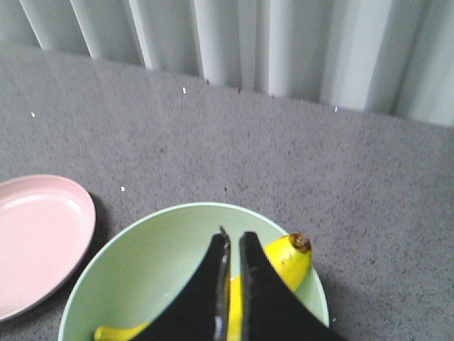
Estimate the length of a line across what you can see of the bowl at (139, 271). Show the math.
True size: about 17.1 cm
Edge pixels: (63, 314), (253, 212)
Size in pixels = sqrt((253 - 63)^2 + (314 - 212)^2) = 216 px
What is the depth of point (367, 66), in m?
0.520
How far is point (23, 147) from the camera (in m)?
0.570
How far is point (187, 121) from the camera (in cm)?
58.9
